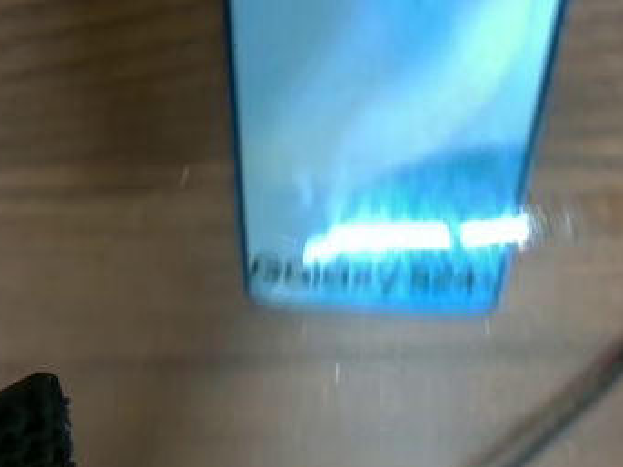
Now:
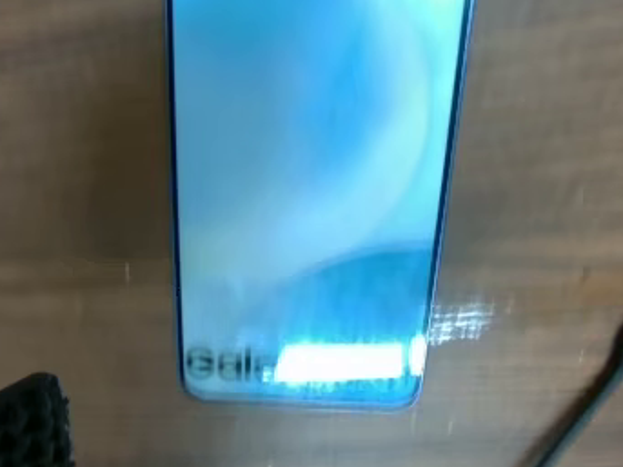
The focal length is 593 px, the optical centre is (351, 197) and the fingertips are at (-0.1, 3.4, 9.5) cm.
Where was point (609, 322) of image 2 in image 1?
out of view
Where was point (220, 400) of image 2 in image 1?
[286, 309]
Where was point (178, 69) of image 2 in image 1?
out of view
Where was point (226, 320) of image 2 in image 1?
[293, 226]
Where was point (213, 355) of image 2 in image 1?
[280, 264]
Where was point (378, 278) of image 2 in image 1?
[462, 182]
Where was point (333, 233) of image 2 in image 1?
[413, 134]
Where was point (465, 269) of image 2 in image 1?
[560, 172]
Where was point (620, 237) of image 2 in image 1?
out of view
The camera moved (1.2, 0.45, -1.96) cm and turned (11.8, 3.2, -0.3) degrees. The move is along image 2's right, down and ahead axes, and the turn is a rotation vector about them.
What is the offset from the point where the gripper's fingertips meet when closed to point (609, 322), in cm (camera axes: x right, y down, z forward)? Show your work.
In image 1: out of view, so can't triangulate
Depth ≈ 18.8 cm
Right of the camera = (x - centre x) × depth / focal length = (609 - 351) × 18.8 / 593 = 8.2 cm
Down from the camera = (y - centre y) × depth / focal length = (322 - 197) × 18.8 / 593 = 4.0 cm
Offset = (right, down, depth) - fingertips = (8.2, 4.0, 18.8) - (-0.1, 3.4, 9.5) = (8.3, 0.6, 9.3) cm
If I closed now, would that point be between the fingertips? no
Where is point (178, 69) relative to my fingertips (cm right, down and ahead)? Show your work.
In image 1: out of view, so can't triangulate
Depth ≈ 14.9 cm
Right of the camera = (x - centre x) × depth / focal length = (178 - 351) × 14.9 / 593 = -4.3 cm
Down from the camera = (y - centre y) × depth / focal length = (69 - 197) × 14.9 / 593 = -3.2 cm
Offset = (right, down, depth) - fingertips = (-4.3, -3.2, 14.9) - (-0.1, 3.4, 9.5) = (-4.2, -6.6, 5.4) cm
If I closed now, would that point be between the fingertips? no
